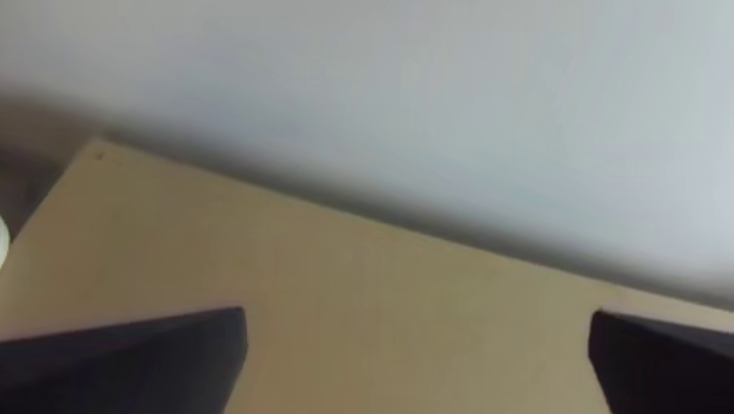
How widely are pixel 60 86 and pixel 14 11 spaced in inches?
4.84

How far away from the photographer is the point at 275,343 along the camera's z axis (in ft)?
1.540

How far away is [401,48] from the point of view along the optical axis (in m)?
0.618

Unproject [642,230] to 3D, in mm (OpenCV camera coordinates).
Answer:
(368, 35, 726)

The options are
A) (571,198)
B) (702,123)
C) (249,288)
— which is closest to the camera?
(249,288)

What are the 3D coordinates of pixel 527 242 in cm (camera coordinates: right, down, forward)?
(21.2, 4.9, 76.2)

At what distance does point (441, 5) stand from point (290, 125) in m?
0.232

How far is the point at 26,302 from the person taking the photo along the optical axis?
42.1 cm

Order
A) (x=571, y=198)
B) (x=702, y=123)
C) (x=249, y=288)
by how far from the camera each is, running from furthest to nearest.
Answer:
(x=571, y=198) → (x=702, y=123) → (x=249, y=288)

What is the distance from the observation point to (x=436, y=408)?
0.460m

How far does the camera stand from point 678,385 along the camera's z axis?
0.074 meters

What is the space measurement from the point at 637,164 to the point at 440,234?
27.2cm

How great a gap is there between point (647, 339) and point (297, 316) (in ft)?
1.417

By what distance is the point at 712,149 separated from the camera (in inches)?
24.98

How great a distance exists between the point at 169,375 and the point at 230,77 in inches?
24.56

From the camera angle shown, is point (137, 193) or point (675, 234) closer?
point (137, 193)

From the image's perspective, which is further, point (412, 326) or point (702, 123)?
point (702, 123)

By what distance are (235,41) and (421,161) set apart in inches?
10.25

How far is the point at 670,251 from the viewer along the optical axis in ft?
2.442

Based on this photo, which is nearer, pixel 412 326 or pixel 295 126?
pixel 412 326

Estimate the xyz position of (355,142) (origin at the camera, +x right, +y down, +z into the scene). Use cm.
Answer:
(-1.5, -7.7, 70.0)

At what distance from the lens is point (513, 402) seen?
480 millimetres

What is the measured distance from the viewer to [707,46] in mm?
557
